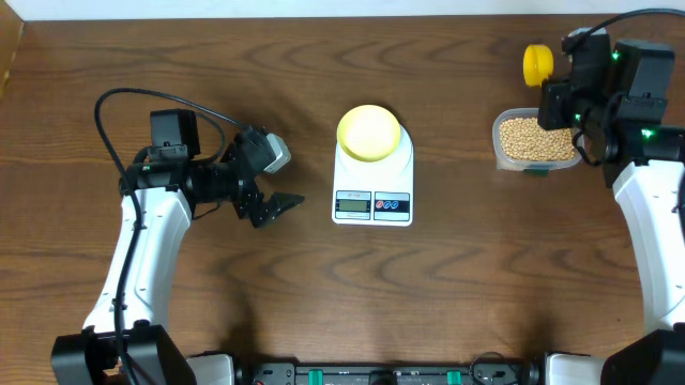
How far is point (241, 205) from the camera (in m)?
0.714
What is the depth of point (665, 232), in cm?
45.1
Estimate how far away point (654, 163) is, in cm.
49.1
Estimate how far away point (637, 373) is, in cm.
42.4
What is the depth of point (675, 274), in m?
0.429
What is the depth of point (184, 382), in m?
0.459
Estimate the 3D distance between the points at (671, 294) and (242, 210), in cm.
52.3
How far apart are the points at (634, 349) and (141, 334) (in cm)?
42.9
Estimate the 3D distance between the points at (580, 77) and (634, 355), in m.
0.389
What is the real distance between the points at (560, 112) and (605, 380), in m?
0.353
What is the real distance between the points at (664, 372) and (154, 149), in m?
0.586
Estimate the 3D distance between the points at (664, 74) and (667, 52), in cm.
2.2
